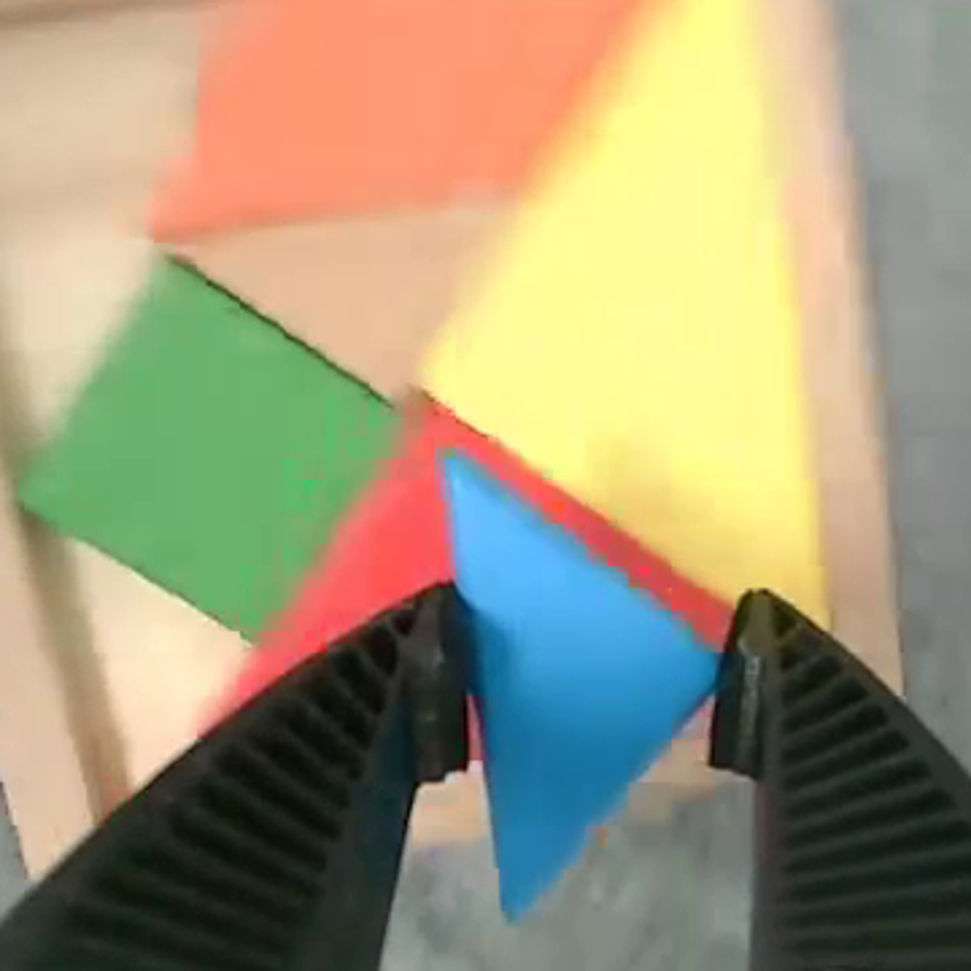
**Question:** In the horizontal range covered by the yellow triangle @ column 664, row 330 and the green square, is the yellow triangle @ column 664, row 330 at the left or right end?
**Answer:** right

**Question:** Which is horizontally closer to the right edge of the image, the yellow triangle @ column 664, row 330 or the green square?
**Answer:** the yellow triangle

